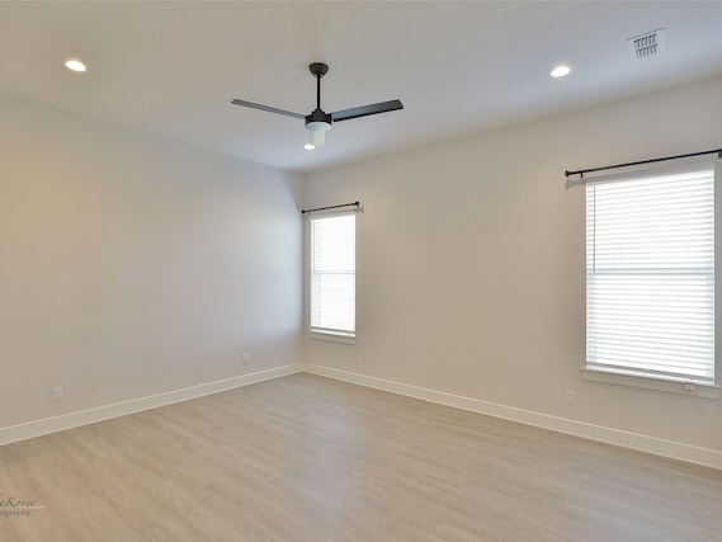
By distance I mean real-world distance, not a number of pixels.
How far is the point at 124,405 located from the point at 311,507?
2619 mm

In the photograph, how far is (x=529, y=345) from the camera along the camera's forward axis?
4.00m

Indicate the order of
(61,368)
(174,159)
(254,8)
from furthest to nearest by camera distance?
(174,159) → (61,368) → (254,8)

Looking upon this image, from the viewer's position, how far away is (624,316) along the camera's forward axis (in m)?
3.49

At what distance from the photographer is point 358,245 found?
17.6 ft

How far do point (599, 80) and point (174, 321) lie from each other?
4551 mm

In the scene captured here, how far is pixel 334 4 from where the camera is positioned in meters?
2.24

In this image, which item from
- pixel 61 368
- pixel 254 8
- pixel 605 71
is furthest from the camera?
pixel 61 368

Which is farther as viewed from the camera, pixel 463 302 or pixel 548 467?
pixel 463 302

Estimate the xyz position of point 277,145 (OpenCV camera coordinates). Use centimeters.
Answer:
(-95, -142, 464)

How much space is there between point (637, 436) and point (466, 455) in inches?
56.1

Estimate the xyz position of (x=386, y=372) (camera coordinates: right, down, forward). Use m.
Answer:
(0.30, 1.24, 5.06)

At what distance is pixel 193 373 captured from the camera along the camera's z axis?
471cm

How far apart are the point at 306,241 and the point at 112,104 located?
3.02m

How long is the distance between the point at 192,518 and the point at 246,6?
2.90 meters

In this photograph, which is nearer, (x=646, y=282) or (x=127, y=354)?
(x=646, y=282)

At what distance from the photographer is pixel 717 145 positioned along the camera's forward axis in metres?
3.14

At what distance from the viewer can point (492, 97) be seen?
344 cm

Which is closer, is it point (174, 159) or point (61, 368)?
point (61, 368)

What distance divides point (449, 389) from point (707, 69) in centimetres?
342

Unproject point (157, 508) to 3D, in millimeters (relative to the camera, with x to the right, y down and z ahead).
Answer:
(-1228, 1432, 2455)

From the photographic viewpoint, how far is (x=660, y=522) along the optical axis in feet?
8.02

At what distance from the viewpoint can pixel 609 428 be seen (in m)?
3.56
